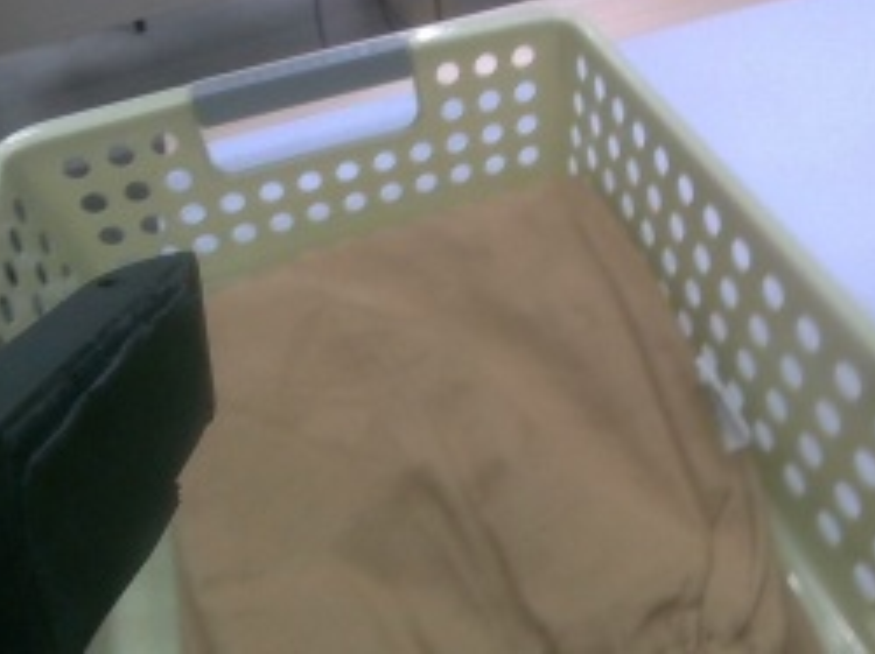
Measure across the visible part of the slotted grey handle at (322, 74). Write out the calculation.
Actual size: about 7.6 cm
Edges: (197, 105), (408, 54)
Size in the image = sqrt((408 - 197)^2 + (105 - 54)^2) = 217 px
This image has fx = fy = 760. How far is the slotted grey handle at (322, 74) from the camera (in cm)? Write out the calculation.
Depth = focal length * actual size / size in the image = 760 * 7.6 / 217 = 26.6 cm
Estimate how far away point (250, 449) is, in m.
0.229
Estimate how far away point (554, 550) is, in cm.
19.1
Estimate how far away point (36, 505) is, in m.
0.061
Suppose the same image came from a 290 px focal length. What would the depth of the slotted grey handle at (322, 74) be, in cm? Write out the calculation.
Depth = focal length * actual size / size in the image = 290 * 7.6 / 217 = 10.2 cm
